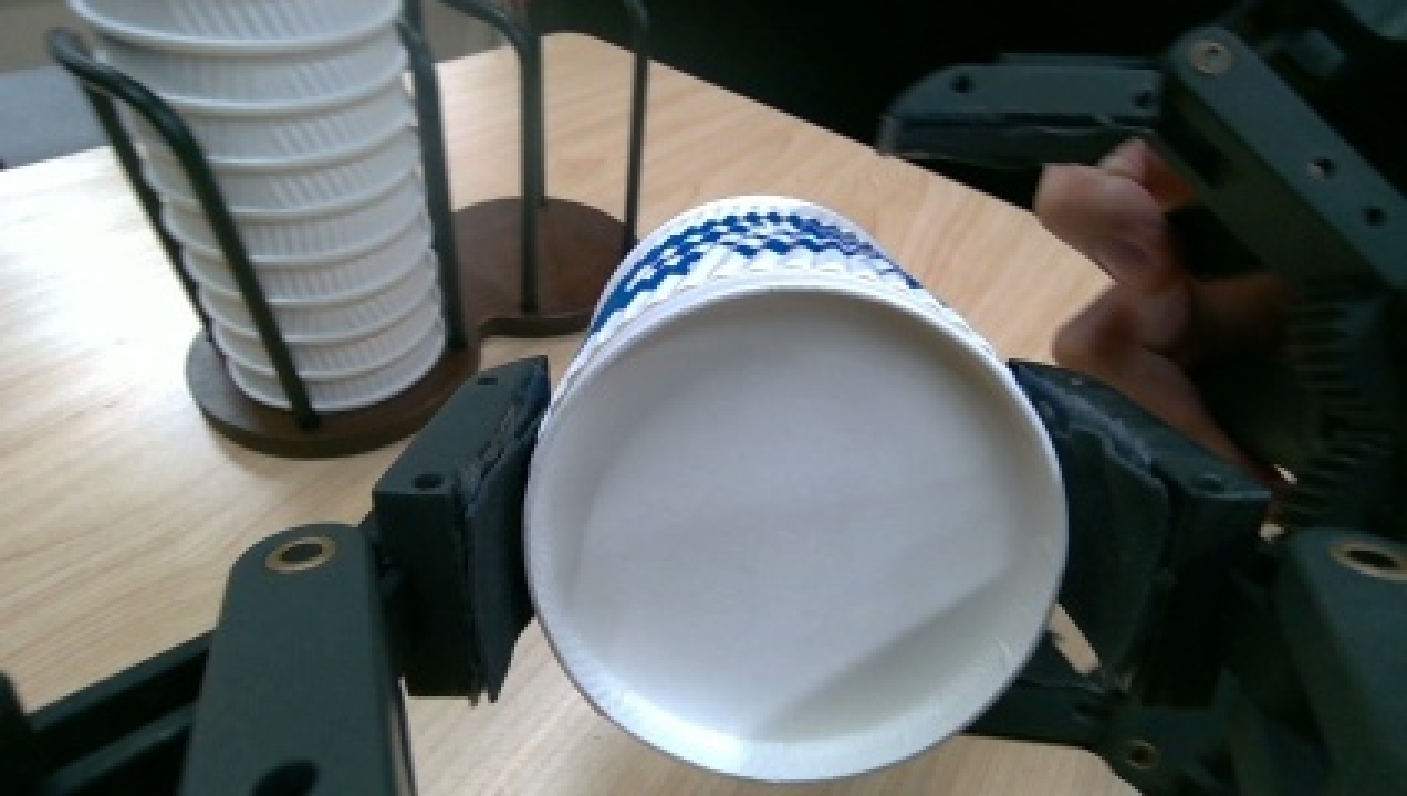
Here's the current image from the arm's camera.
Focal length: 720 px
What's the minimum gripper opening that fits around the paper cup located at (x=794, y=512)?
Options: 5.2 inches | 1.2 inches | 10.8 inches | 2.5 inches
2.5 inches
